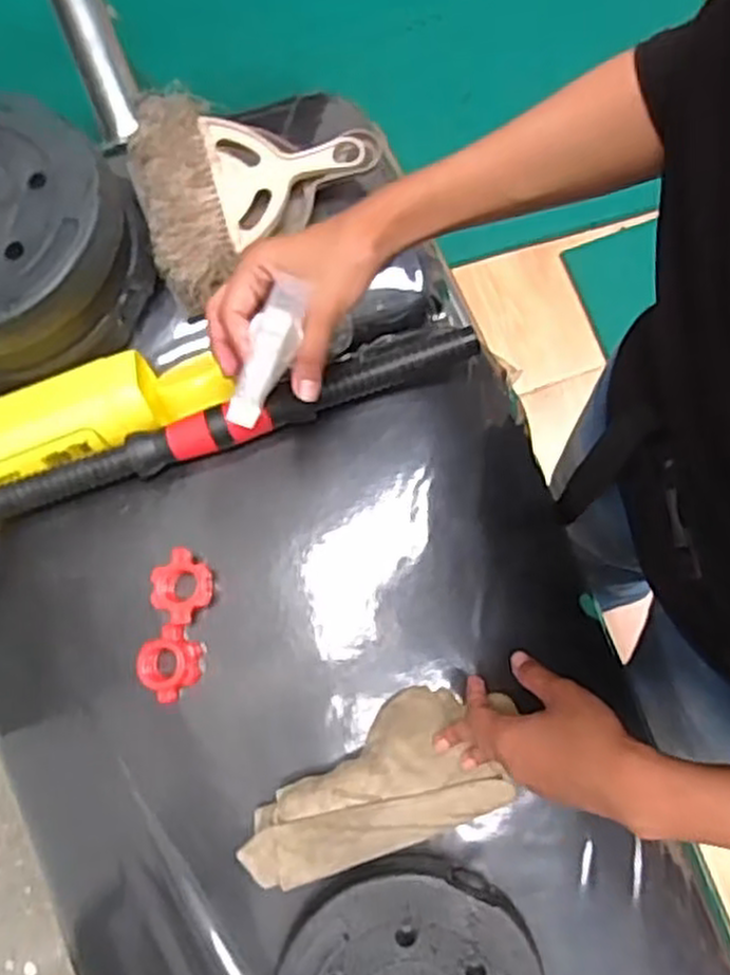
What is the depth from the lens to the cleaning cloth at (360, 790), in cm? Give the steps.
Edge pixels: (249, 876), (499, 765)
True span across the view ≈ 18.3 cm
Apparent span = √((499 − 249)² + (876 − 765)²) = 274 px
Focal length ≈ 800 px
Distance = focal length × true span ÷ apparent span = 800 × 18.3 ÷ 274 = 53.4 cm
